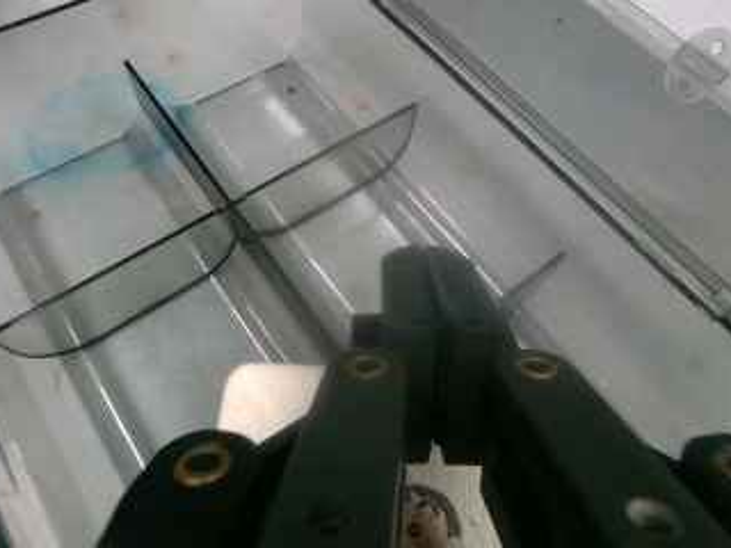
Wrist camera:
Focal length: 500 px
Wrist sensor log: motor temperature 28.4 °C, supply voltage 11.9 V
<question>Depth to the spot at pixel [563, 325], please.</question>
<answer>Approx. 13.9 centimetres.</answer>
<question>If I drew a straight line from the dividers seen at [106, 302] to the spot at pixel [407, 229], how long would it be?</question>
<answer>Approx. 8.7 centimetres.</answer>
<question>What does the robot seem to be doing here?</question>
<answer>Reaching into a compartmented box</answer>
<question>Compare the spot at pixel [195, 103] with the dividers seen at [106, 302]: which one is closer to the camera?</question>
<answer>The dividers seen at [106, 302].</answer>
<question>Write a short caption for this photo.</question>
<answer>Robot gripper over a clear divided box</answer>
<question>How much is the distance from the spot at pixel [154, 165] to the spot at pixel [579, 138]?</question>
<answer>Approx. 14.2 centimetres.</answer>
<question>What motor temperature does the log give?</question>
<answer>28.4 °C</answer>
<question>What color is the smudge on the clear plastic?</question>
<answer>Light blue</answer>
